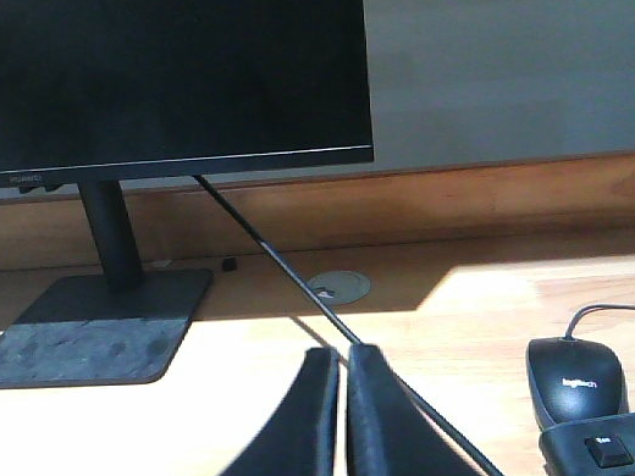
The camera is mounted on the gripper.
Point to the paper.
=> Paper not visible
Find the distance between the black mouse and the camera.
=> 392 mm
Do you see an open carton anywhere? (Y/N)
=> N
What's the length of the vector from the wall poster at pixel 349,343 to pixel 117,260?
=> Not visible
